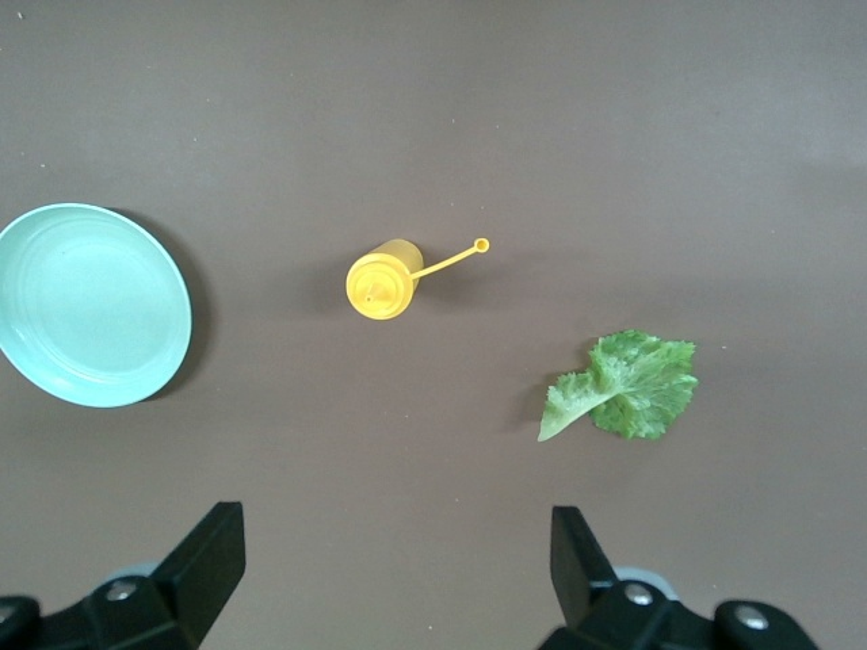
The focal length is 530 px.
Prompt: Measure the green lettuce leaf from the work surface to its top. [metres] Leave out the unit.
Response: 0.041

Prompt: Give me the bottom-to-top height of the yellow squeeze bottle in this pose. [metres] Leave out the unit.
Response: 0.149

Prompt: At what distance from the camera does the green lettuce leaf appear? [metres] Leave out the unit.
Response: 0.508

